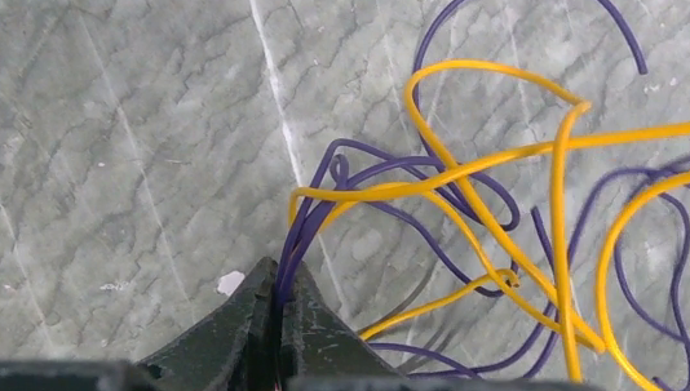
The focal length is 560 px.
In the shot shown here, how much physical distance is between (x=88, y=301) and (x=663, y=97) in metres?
0.19

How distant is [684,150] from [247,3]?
15.5 cm

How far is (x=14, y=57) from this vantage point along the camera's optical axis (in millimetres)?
127

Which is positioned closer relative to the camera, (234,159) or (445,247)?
(234,159)

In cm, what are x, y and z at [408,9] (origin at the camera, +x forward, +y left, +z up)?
(16.1, -1.8, 5.3)

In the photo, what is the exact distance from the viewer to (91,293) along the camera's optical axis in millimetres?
136

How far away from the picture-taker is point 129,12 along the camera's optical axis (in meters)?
0.14

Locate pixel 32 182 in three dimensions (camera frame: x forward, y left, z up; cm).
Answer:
(13.0, 7.6, 0.3)

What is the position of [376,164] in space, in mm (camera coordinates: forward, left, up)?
(160, -9, 9)

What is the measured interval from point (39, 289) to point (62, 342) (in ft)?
0.05

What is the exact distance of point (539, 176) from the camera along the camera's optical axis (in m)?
0.18

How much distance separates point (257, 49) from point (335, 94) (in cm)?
2.4

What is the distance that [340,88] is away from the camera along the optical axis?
0.16 metres

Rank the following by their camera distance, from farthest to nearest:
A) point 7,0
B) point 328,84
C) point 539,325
1. point 539,325
2. point 328,84
3. point 7,0

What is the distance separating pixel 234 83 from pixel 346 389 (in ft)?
0.40

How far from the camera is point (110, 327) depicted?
0.14 m

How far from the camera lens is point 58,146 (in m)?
0.13

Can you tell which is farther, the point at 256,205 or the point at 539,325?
the point at 539,325

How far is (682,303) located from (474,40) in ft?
0.40

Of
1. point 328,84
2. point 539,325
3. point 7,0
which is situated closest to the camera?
point 7,0

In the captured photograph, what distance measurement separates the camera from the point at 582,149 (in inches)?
7.27

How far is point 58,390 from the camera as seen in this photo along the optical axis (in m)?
0.03
